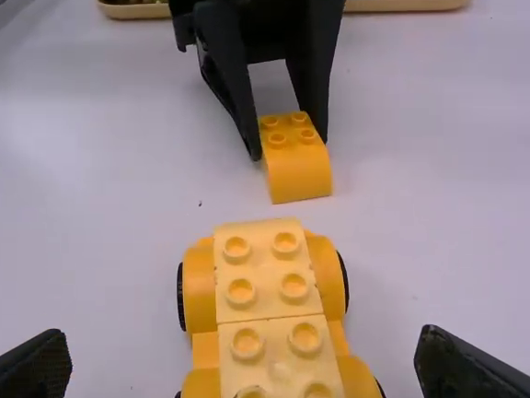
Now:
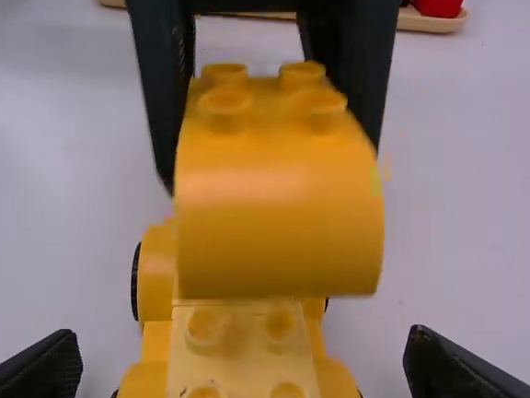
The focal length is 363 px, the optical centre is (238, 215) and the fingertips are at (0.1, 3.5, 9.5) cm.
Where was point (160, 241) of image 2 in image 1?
[199, 262]
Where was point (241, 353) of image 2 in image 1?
[278, 361]
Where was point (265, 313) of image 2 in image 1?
[294, 327]
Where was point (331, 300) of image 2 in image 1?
[350, 300]
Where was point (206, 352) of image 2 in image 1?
[250, 362]
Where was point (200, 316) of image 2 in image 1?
[241, 332]
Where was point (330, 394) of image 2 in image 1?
[353, 390]
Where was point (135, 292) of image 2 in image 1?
[182, 309]
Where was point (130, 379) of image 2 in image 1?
[188, 384]
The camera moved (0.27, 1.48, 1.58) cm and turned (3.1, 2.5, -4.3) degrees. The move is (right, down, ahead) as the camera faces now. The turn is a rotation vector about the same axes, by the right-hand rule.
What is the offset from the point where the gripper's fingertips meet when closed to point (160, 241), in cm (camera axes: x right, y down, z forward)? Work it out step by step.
Match in image 1: (199, 262)
Lens distortion: small
Corrected for the turn = (199, 262) rotated by (-3.1, -2.5, 4.3) degrees = (178, 279)
Shift in y = 279 - 241 = 38 px
Pixels from centre = 279 - 215 = 64 px
Depth = (focal length * move down - pixels from centre * move ahead) / shift = (363 * 1.48 - 64 * 1.58) / 38 = (537.24 - 101.12) / 38 = 436.12 / 38 = 11.5 cm
Right of the camera = (x - centre x) * depth / focal length = (160 - 238) * 11.5 / 363 = -2.5 cm
Down from the camera = (y - centre y) * depth / focal length = (241 - 215) * 11.5 / 363 = 0.8 cm
From the fingertips = (right, down, depth) - fingertips = (-2.5, 0.8, 11.5) - (0.1, 3.5, 9.5) = (-2.6, -2.7, 2.0) cm
Between the fingers? no
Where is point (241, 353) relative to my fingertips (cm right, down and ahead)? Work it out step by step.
Match in image 1: (278, 361)
Lens distortion: small
Corrected for the turn = (278, 361) rotated by (-3.1, -2.5, 4.3) degrees = (251, 386)
Shift in y = 386 - 353 = 33 px
Pixels from centre = 386 - 215 = 171 px
Depth = (focal length * move down - pixels from centre * move ahead) / shift = (363 * 1.48 - 171 * 1.58) / 33 = (537.24 - 270.18) / 33 = 267.06 / 33 = 8.1 cm
Right of the camera = (x - centre x) * depth / focal length = (241 - 238) * 8.1 / 363 = 0.1 cm
Down from the camera = (y - centre y) * depth / focal length = (353 - 215) * 8.1 / 363 = 3.1 cm
From the fingertips = (right, down, depth) - fingertips = (0.1, 3.1, 8.1) - (0.1, 3.5, 9.5) = (0.0, -0.4, -1.4) cm
Between the fingers? yes
